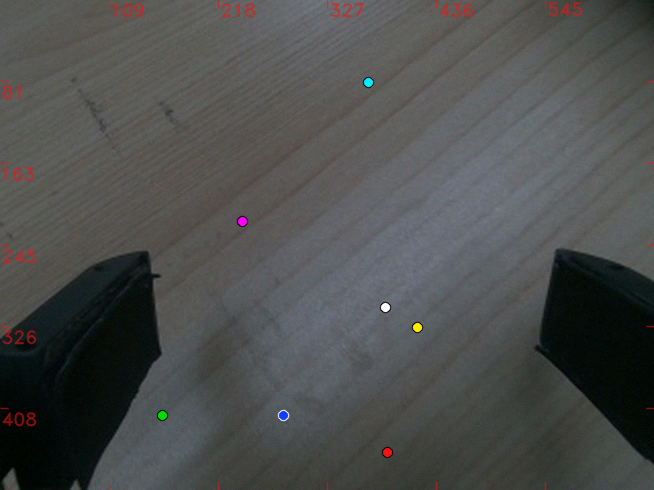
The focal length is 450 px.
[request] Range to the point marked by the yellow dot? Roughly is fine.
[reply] 12 cm
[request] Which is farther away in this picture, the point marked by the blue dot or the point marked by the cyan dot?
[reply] The point marked by the cyan dot
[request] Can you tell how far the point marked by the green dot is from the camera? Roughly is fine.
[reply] 11 cm
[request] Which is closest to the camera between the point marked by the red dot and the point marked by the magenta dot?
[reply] The point marked by the red dot
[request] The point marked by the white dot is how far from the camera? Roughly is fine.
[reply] 12 cm
